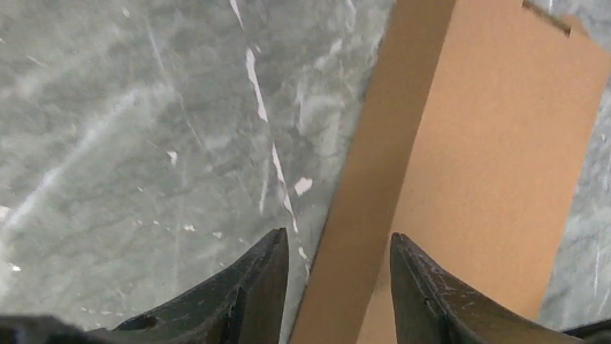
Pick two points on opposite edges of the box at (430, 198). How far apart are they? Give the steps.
Real size ≈ 10.5 cm
Opposite edges: (343, 171), (560, 239)
Size in the image = √((560 - 343)² + (239 - 171)²) = 227 px
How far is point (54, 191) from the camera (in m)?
0.166
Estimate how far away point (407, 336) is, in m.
0.113
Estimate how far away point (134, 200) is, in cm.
17.8
